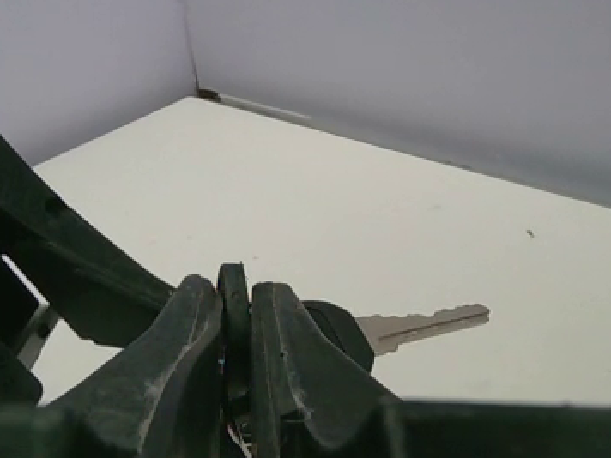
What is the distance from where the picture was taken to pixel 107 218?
2.128 feet

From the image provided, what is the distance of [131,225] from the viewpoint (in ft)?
2.08

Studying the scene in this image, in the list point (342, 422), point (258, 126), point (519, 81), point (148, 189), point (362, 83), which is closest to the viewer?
point (342, 422)

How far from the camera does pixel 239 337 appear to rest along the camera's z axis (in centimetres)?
12.3

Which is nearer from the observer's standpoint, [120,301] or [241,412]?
[241,412]

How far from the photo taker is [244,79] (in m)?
0.89

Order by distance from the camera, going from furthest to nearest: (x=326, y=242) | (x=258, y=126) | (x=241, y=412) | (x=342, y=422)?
(x=258, y=126), (x=326, y=242), (x=241, y=412), (x=342, y=422)

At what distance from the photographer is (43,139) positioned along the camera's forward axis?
2.663 feet

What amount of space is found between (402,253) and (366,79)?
271 millimetres

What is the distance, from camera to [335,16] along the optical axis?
74.0cm

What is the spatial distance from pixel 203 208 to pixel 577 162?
1.149 ft

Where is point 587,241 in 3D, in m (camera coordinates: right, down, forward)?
(0.221, 0.009, 0.550)

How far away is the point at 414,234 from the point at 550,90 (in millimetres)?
187

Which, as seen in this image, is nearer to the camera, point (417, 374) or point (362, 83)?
point (417, 374)

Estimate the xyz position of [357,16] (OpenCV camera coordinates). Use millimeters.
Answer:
(55, -227, 719)

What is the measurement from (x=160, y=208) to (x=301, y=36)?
28.0cm

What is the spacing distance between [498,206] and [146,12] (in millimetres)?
528

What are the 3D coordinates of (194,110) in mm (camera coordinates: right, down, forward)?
(-147, -156, 877)

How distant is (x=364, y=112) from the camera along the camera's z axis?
0.78 meters

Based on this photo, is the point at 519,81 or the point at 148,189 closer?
the point at 519,81

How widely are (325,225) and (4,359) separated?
0.40 m

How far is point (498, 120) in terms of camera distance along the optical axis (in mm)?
672

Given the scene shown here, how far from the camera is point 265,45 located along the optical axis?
0.83 metres
